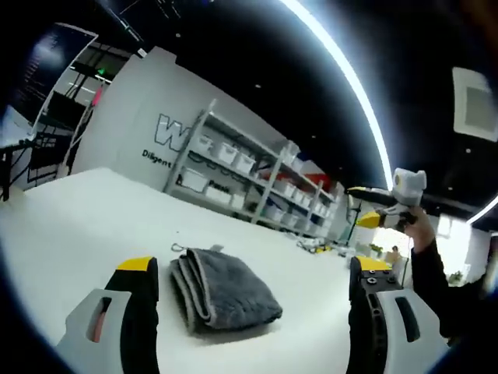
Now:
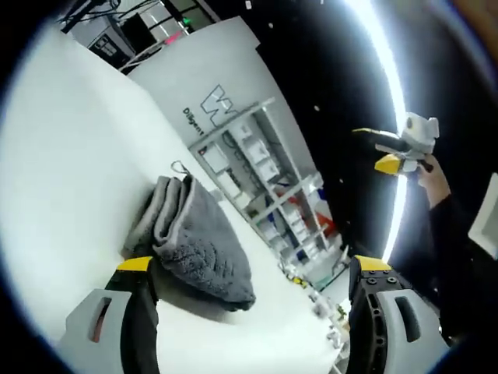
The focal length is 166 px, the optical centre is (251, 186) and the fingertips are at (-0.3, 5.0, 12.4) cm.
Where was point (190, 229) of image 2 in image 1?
[218, 298]
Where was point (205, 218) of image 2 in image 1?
[220, 278]
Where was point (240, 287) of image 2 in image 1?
[267, 308]
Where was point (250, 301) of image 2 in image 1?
[278, 312]
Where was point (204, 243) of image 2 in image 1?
[231, 301]
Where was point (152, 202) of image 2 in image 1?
[183, 295]
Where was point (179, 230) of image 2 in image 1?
[211, 304]
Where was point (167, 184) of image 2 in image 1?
[180, 269]
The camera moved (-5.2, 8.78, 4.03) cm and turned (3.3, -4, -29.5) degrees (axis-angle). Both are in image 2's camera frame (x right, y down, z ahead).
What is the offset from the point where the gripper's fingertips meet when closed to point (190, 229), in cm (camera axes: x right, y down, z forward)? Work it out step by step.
Same point in image 1: (218, 298)
Lens distortion: too large to triangulate
Depth ≈ 15.1 cm
Right of the camera ≈ -6.0 cm
Down from the camera ≈ 4.3 cm
From the fingertips = (right, down, depth) - fingertips = (-6.0, 4.3, 15.1) - (-0.3, 5.0, 12.4) = (-5.7, -0.7, 2.7) cm
If I closed now, would that point be between the fingertips? no
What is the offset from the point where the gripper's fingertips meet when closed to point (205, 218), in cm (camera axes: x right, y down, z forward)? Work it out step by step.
Same point in image 1: (220, 278)
Lens distortion: too large to triangulate
Depth ≈ 20.1 cm
Right of the camera ≈ -5.8 cm
Down from the camera ≈ 4.1 cm
From the fingertips = (right, down, depth) - fingertips = (-5.8, 4.1, 20.1) - (-0.3, 5.0, 12.4) = (-5.5, -0.9, 7.7) cm
If I closed now, would that point be between the fingertips? no
